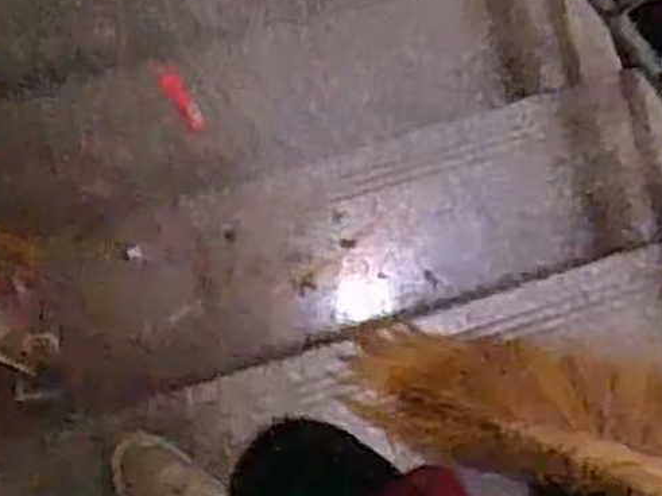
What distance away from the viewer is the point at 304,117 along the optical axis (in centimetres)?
156.1

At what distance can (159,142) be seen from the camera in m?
1.54

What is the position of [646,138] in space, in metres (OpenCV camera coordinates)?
(0.444, -0.155, 1.403)

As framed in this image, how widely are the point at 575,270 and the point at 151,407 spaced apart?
0.56 metres

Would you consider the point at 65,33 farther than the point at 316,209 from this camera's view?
Yes

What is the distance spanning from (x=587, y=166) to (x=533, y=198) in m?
0.10

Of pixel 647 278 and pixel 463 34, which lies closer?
pixel 647 278

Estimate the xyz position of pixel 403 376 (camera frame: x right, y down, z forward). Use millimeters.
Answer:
(91, 162, 1238)

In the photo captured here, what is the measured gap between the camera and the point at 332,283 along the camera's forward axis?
137.1 cm

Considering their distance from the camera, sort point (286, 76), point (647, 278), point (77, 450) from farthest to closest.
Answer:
1. point (286, 76)
2. point (647, 278)
3. point (77, 450)

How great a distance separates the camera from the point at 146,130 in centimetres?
155.0

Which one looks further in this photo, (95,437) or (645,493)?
(95,437)

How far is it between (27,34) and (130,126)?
8.30 inches

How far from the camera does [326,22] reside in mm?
1568

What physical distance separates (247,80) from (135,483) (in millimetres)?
688

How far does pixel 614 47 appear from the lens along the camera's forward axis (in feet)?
4.83

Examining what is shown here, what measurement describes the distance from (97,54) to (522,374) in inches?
33.67

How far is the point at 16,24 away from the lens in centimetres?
147.0

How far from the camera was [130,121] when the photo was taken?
60.88 inches

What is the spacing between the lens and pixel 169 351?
1.37 meters

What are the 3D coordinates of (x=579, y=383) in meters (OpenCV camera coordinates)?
(0.266, 0.145, 1.070)

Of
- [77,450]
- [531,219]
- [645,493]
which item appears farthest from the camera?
[531,219]

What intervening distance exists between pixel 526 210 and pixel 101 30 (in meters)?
0.72
